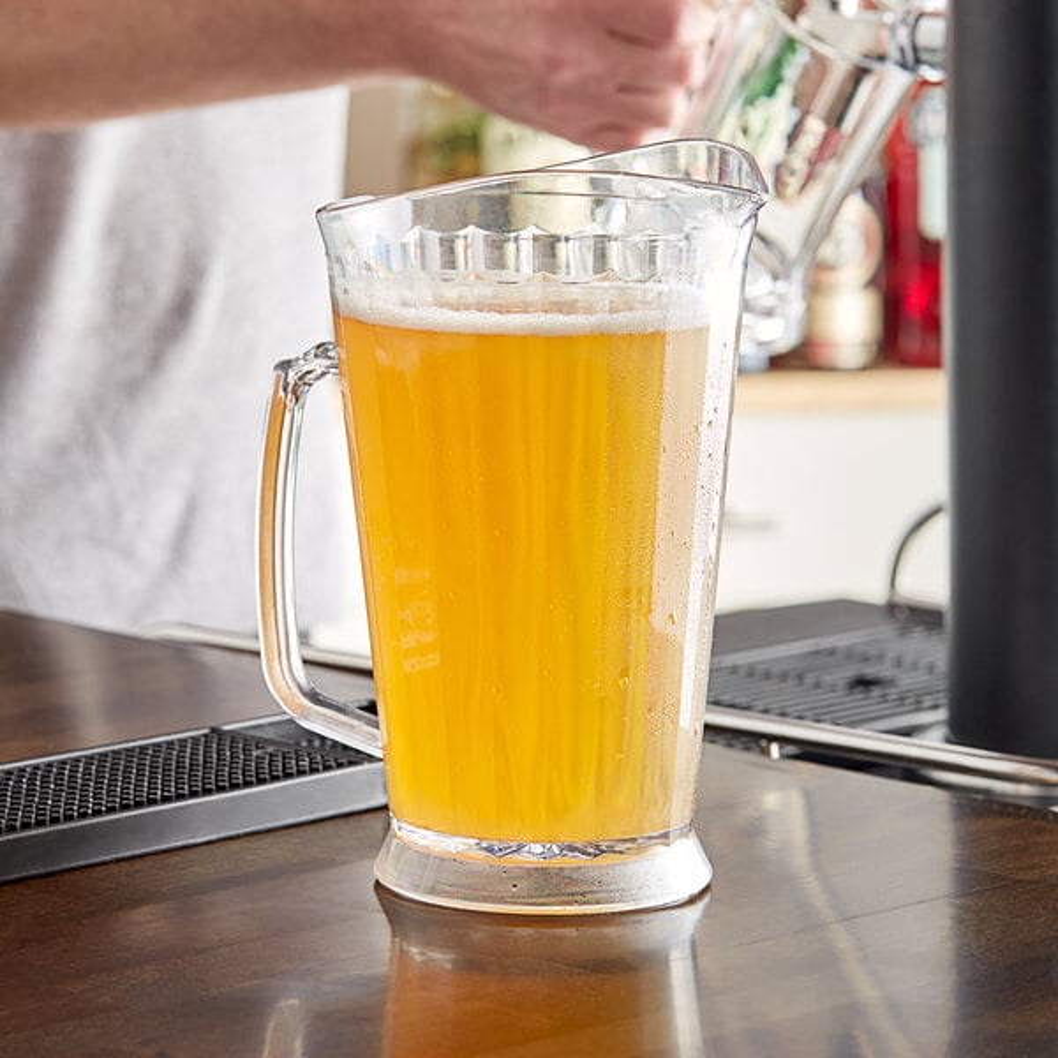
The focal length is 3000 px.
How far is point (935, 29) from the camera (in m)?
1.20
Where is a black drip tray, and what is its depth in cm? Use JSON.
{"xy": [843, 679], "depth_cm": 129.7}
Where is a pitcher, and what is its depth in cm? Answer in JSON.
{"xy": [529, 521], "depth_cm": 87.8}
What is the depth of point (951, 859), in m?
0.94
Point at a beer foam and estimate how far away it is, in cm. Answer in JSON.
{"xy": [536, 316], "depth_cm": 87.0}
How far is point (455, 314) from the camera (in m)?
0.88
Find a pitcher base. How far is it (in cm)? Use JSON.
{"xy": [542, 873], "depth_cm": 88.4}
